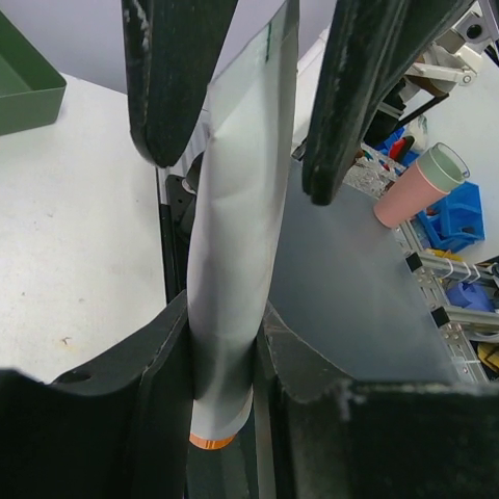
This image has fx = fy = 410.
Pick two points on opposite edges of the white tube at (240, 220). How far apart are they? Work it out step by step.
True size ≈ 2.0 cm
Opposite edges: (197, 215), (279, 225)
Apparent size = sqrt((279 - 197)^2 + (225 - 215)^2) = 83 px
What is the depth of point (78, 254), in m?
0.442
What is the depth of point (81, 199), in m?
0.486
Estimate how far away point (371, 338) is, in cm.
61.4
